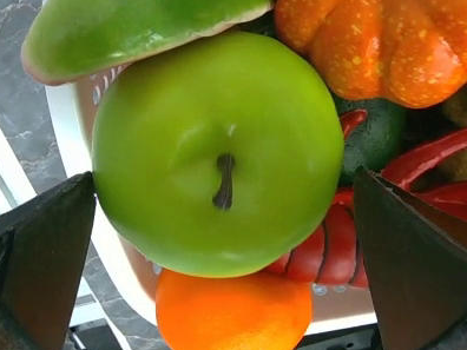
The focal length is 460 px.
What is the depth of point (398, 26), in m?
0.12
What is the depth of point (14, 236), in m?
0.09
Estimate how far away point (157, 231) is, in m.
0.13
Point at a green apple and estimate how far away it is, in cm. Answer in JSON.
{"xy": [217, 133], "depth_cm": 12.4}
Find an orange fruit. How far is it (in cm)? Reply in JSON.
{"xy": [234, 328], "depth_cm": 19.6}
